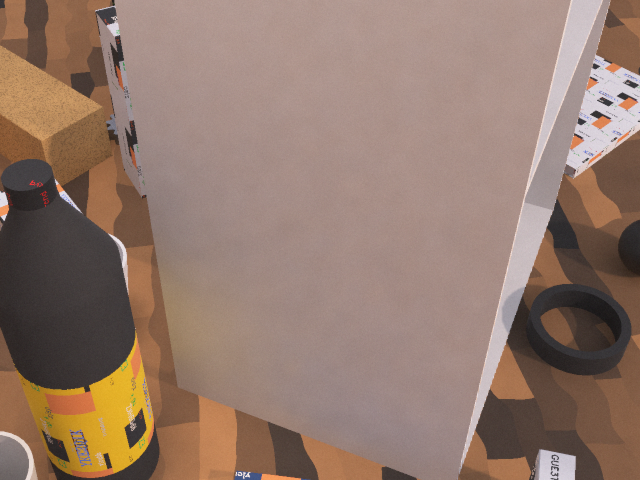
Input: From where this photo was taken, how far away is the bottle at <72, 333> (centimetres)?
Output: 56.2 cm.
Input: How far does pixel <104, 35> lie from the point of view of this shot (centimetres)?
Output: 86.6 cm.
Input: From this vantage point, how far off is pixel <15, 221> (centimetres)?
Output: 53.0 cm.
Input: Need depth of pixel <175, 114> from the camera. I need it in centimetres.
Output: 56.2 cm.
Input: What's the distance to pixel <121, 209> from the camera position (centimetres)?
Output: 96.1 cm.
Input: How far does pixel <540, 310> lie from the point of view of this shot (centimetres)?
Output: 83.2 cm.
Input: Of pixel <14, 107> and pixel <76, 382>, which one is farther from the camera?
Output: Pixel <14, 107>.
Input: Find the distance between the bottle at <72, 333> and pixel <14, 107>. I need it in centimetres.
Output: 49.7 cm.
